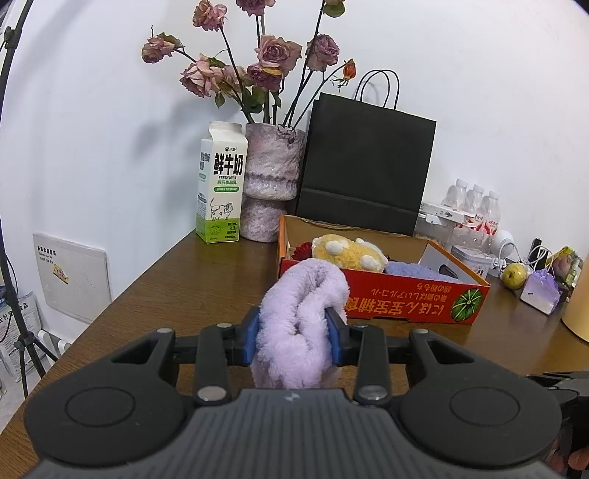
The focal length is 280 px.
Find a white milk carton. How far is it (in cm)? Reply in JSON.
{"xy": [224, 150], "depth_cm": 46.4}
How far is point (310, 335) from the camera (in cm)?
11.7
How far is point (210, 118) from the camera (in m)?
0.59
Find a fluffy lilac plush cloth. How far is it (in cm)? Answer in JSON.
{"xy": [293, 356], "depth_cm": 10.7}
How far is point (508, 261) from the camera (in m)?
0.63
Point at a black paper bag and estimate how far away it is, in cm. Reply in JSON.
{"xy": [367, 155], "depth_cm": 51.1}
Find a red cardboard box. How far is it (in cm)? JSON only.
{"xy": [377, 295], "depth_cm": 33.2}
